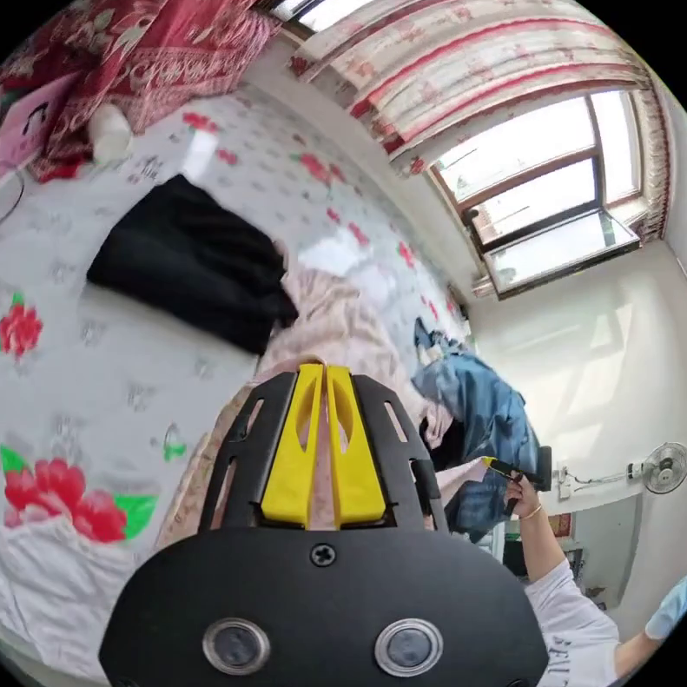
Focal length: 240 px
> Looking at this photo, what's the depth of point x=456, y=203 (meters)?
Point x=456, y=203 sits about 1.769m away.
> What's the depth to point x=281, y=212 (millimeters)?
The depth is 700mm.
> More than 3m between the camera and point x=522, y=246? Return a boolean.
False
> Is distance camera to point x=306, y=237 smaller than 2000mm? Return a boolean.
True
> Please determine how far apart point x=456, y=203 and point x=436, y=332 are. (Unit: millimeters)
Roughly 1259mm in a straight line.
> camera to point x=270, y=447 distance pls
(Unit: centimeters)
Looks like 7.3cm.
